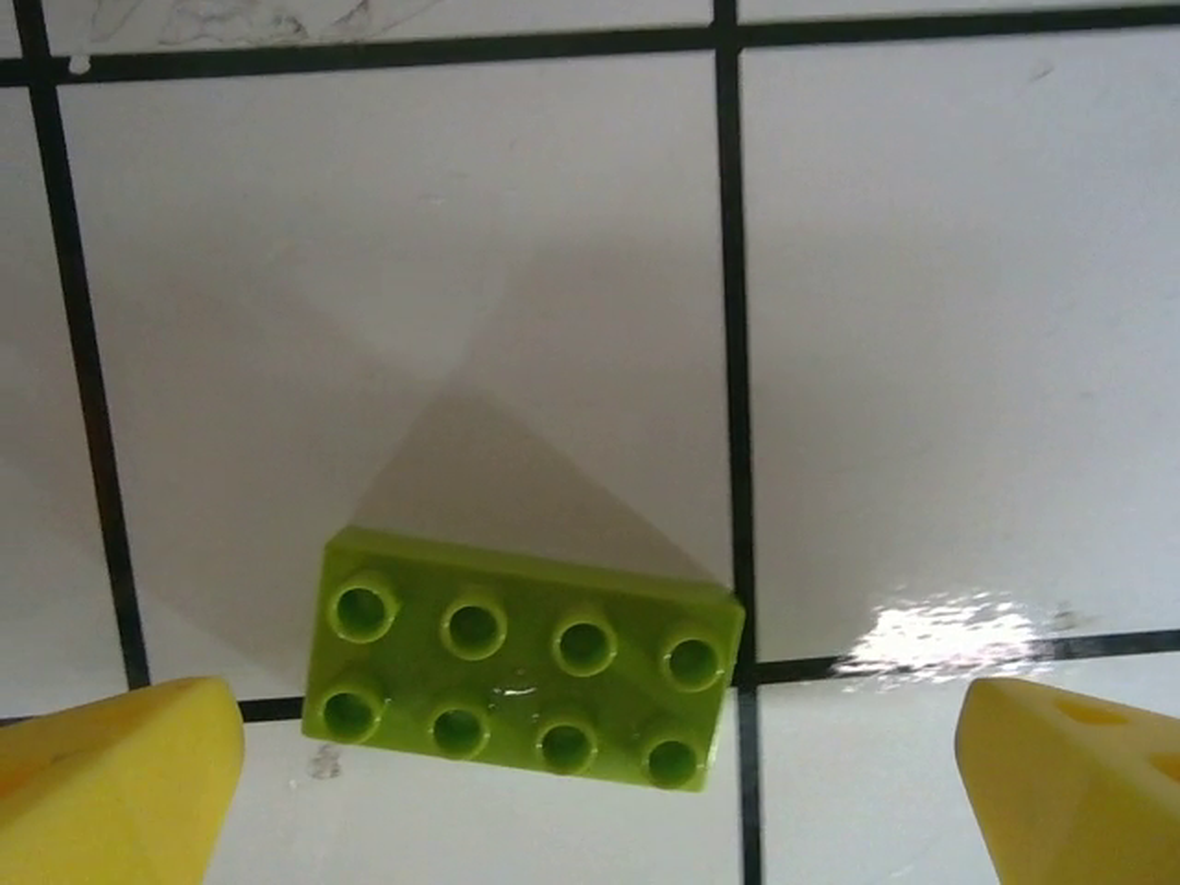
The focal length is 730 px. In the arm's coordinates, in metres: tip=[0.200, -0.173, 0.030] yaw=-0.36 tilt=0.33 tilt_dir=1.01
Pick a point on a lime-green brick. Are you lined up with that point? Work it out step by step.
Lime-green brick: at (531, 659)
Spot straight below the gripper: (591, 670)
Gap right in the picture: about -0.009 m
Gap up in the picture: about 0.001 m
Picture right, in the arm's axes = (cos(yaw), sin(yaw)) = (cos(-0.36), sin(-0.36)) = (0.936, -0.352)
Picture up, in the arm's axes = (-sin(yaw), cos(yaw)) = (0.352, 0.936)
Move = gap right * picture right + gap up * picture up = -0.009 * (0.936, -0.352) + 0.001 * (0.352, 0.936) = (-0.008, 0.004) m
New position = tip + move = (0.200, -0.173) + (-0.008, 0.004) = (0.192, -0.169) m
Distance to move = sqrt((-0.008)^2 + 0.004^2) = 0.009 m
Lined up (within 0.02 m)? 0.009 < 0.02, so yes
